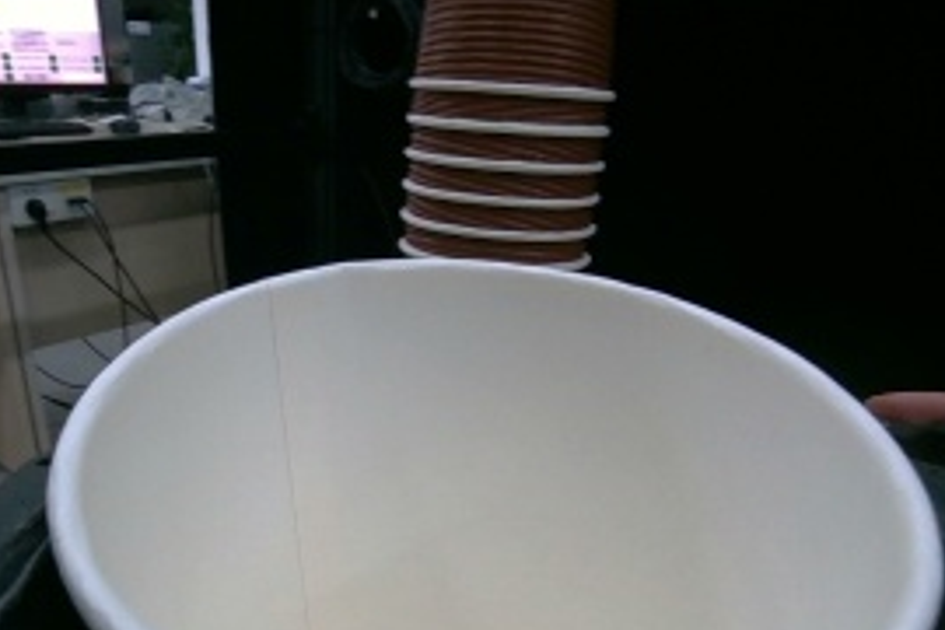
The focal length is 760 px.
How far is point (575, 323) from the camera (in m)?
0.118
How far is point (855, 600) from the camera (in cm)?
7.2
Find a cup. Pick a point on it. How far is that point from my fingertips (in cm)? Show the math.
Where the fingertips would meet: pixel (459, 464), depth ~ 11.4 cm
Cup: pixel (495, 519), depth ~ 13.9 cm
Forward = object depth - fingertip depth = 13.9 - 11.4 = 2.5 cm
Right of the fingertips ~ 0.9 cm
Down from the fingertips ~ 1.2 cm
Total distance = sqrt(forward**2 + right**2 + down**2) = sqrt(2.5**2 + 0.9**2 + 1.2**2) = 2.9 cm
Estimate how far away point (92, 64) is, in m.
1.835
